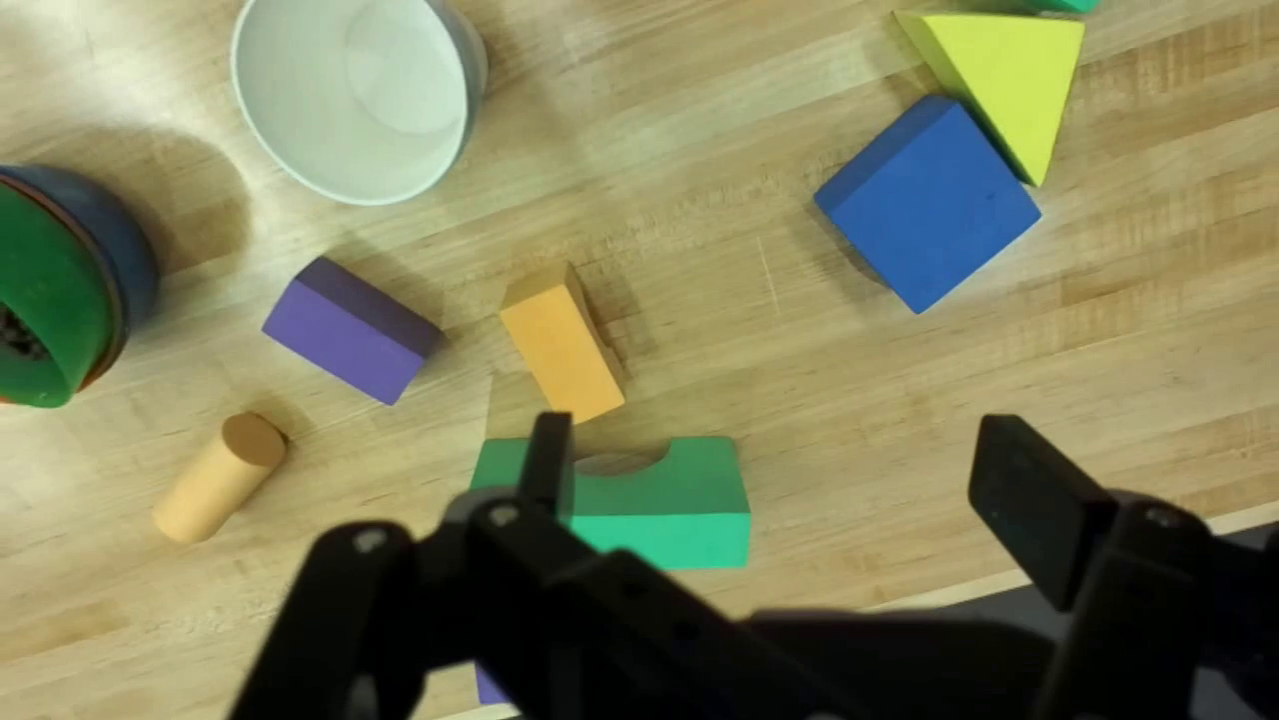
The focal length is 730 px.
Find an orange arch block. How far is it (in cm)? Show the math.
Location: (563, 344)
Opposite edges: (528, 275), (596, 417)
Size in the image = √((596 − 528)² + (417 − 275)²) = 157 px
Real size ≈ 8.4 cm
Depth = focal length × real size ÷ size in the image = 730 × 8.4 ÷ 157 = 39.1 cm
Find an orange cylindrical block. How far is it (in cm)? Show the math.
Location: (215, 483)
Opposite edges: (165, 536), (272, 422)
Size in the image = √((272 − 165)² + (536 − 422)²) = 156 px
Real size ≈ 8.7 cm
Depth = focal length × real size ÷ size in the image = 730 × 8.7 ÷ 156 = 40.7 cm
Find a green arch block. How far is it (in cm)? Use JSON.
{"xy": [689, 490], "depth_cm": 39.8}
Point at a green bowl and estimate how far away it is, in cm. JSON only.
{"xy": [40, 260], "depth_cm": 31.0}
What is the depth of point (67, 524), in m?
0.470
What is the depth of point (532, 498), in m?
0.121
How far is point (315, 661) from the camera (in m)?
0.083
